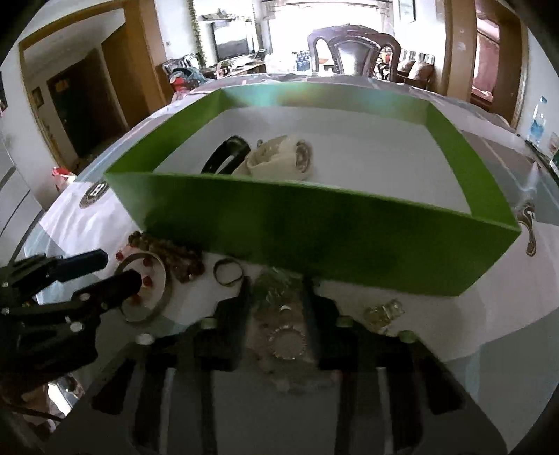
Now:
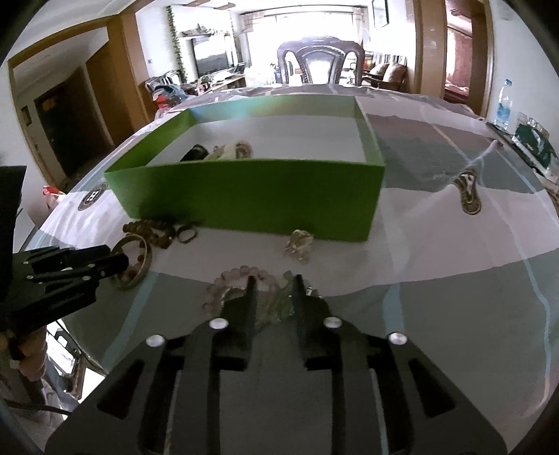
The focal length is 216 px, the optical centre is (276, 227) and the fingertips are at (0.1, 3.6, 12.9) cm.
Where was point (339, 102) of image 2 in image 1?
[404, 102]
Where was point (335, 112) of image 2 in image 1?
[398, 114]
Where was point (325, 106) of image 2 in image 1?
[384, 105]
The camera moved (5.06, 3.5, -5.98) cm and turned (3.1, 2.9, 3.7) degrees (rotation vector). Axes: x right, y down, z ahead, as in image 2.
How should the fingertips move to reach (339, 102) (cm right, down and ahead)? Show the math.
Match in image 1: (404, 102)
Lens distortion: too large to triangulate
Depth ≈ 26.3 cm
Right of the camera ≈ 9.0 cm
Down from the camera ≈ -18.0 cm
From the fingertips = (right, down, depth) − fingertips = (9.0, -18.0, 26.3) − (0.1, 3.6, 12.9) = (8.9, -21.6, 13.4) cm
Would the fingertips close on that exact spot? no
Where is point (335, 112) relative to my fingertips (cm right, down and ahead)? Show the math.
Match in image 1: (398, 114)
Lens distortion: too large to triangulate
Depth ≈ 27.5 cm
Right of the camera ≈ 8.6 cm
Down from the camera ≈ -16.8 cm
From the fingertips = (right, down, depth) − fingertips = (8.6, -16.8, 27.5) − (0.1, 3.6, 12.9) = (8.5, -20.4, 14.6) cm
Would the fingertips close on that exact spot? no
